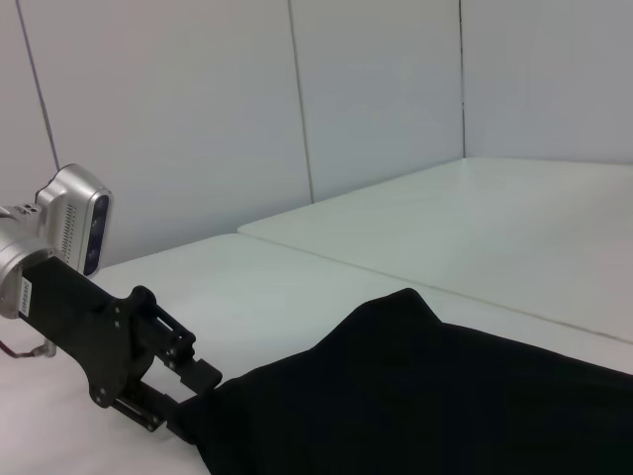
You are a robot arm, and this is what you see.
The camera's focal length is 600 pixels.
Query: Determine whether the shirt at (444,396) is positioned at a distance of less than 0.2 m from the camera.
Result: no
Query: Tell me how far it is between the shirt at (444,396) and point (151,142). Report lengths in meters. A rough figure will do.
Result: 0.63 m
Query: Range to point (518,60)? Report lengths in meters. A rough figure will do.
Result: 1.13 m
